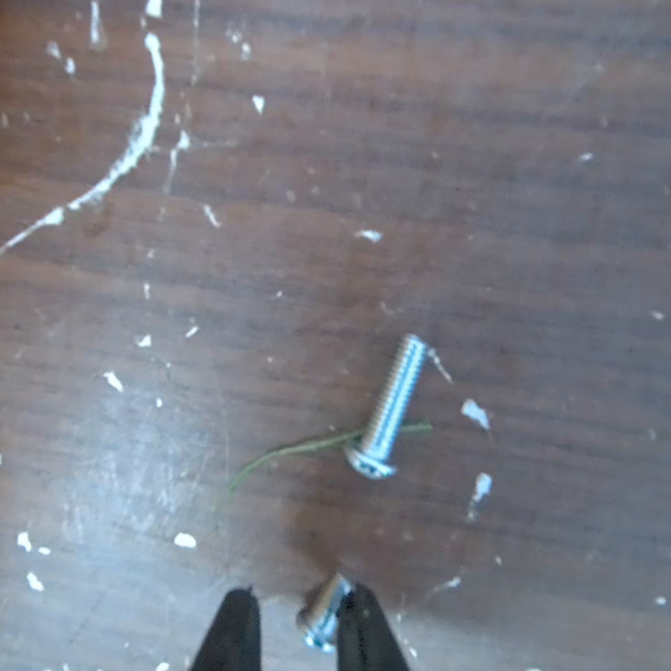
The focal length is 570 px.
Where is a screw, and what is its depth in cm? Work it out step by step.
Position in the image: (365, 455)
Edges: (362, 474), (428, 347)
Size in the image = √((428 − 362)² + (474 − 347)²) = 143 px
True size ≈ 2.3 cm
Distance = focal length × true size ÷ size in the image = 570 × 2.3 ÷ 143 = 9.2 cm
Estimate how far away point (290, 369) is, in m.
0.10
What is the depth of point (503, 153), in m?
0.09
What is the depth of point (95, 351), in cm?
10.7
